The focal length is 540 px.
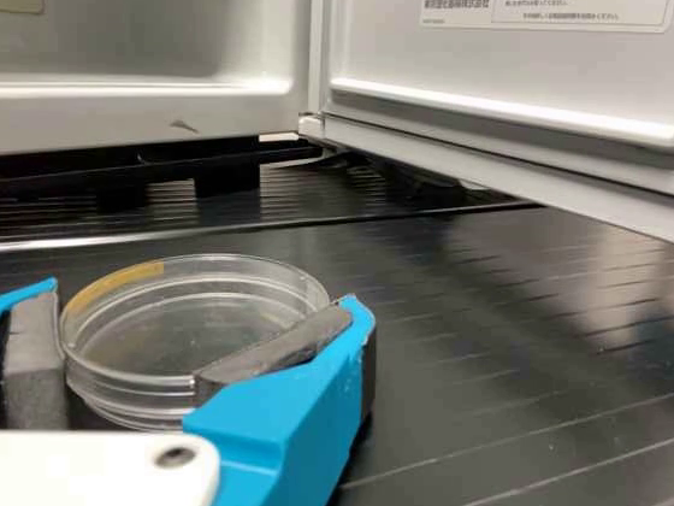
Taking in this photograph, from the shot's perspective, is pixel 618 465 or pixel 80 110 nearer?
pixel 618 465

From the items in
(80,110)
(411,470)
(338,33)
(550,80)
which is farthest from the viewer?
(338,33)

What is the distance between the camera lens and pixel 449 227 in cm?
36.4

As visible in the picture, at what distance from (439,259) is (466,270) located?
19 millimetres

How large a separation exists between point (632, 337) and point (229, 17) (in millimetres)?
406

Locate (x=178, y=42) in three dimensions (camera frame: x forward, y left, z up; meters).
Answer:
(0.540, 0.155, 0.206)

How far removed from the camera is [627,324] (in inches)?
9.62

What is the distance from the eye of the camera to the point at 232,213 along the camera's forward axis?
370mm

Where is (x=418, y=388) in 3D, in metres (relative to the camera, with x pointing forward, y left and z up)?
(0.192, -0.029, -0.048)

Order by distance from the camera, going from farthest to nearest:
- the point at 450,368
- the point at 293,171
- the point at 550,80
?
the point at 293,171
the point at 550,80
the point at 450,368

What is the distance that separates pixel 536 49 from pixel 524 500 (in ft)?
0.696

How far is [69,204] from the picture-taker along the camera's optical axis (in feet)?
1.188

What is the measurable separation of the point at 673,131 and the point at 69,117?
1.015ft

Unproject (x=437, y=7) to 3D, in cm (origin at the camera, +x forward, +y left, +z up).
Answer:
(31.7, -5.9, 14.2)

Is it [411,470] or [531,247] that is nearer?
[411,470]

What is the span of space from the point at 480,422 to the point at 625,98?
0.157 meters

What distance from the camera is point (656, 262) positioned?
1.045ft

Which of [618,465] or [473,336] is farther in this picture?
[473,336]

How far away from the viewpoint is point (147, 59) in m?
0.580

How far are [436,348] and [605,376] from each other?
0.212 feet

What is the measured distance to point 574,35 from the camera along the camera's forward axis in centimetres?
24.9

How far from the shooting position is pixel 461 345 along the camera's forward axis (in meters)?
0.222

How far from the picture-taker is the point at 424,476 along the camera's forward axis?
0.504 ft
